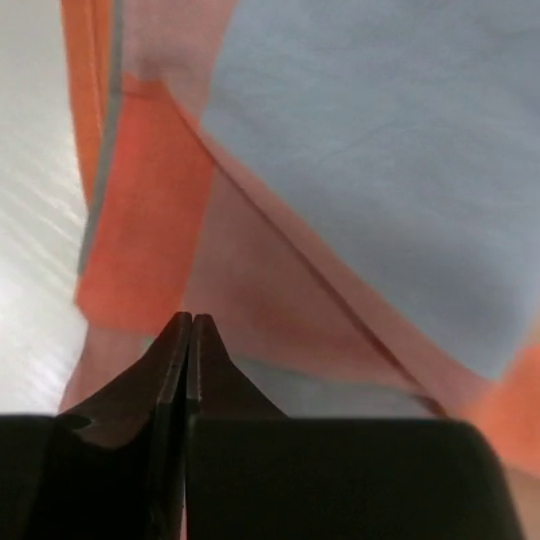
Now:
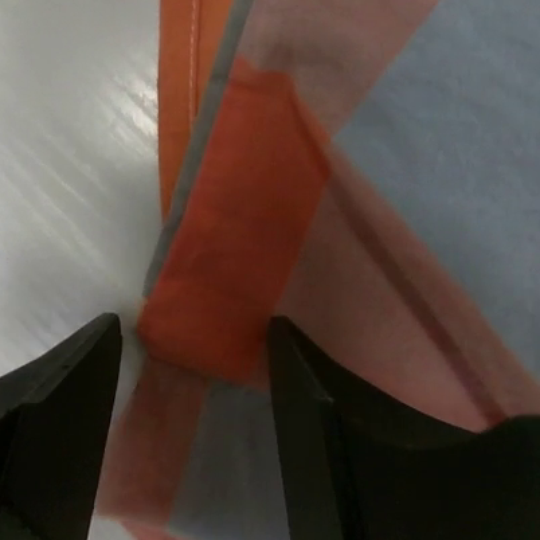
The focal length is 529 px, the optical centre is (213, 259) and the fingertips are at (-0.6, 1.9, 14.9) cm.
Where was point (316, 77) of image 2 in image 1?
[177, 78]
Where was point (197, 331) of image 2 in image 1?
[126, 297]
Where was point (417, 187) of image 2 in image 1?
[262, 148]
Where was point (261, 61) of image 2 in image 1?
[139, 73]
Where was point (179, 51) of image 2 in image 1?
[83, 75]
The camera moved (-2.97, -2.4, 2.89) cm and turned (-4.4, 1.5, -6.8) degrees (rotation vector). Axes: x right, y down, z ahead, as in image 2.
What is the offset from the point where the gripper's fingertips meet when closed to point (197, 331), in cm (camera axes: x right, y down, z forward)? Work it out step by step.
Same point in image 1: (126, 297)
Lens distortion: small
With the camera's turn undone = (126, 297) rotated by (4.4, -1.5, 6.8) degrees = (110, 245)
Parallax in x = 110 - 197 = -87 px
Pixels from centre = 110 - 213 = -103 px
Depth = (focal length · move right - pixels from centre · move ahead) / parallax = (529 · (-2.97) - (-103) · 2.89) / (-87) = (-1571.13 - (-297.67)) / (-87) = -1273.46 / (-87) = 14.6 cm
Right of the camera = (x - centre x) · depth / focal length = (197 - 213) · 14.6 / 529 = -0.4 cm
Down from the camera = (y - centre y) · depth / focal length = (331 - 259) · 14.6 / 529 = 2.0 cm
Offset = (right, down, depth) - fingertips = (-0.4, 2.0, 14.6) - (-0.6, 1.9, 14.9) = (0.2, 0.1, -0.3) cm
Between the fingers? yes
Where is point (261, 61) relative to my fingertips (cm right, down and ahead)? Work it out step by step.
Same point in image 1: (139, 73)
Lens distortion: small
With the camera's turn undone = (139, 73) rotated by (4.4, -1.5, 6.8) degrees = (148, 17)
Parallax in x = 148 - 261 = -113 px
Pixels from centre = 148 - 213 = -65 px
Depth = (focal length · move right - pixels from centre · move ahead) / parallax = (529 · (-2.97) - (-65) · 2.89) / (-113) = (-1571.13 - (-187.85)) / (-113) = -1383.28 / (-113) = 12.2 cm
Right of the camera = (x - centre x) · depth / focal length = (261 - 213) · 12.2 / 529 = 1.1 cm
Down from the camera = (y - centre y) · depth / focal length = (61 - 259) · 12.2 / 529 = -4.6 cm
Offset = (right, down, depth) - fingertips = (1.1, -4.6, 12.2) - (-0.6, 1.9, 14.9) = (1.7, -6.5, -2.7) cm
Between the fingers? no
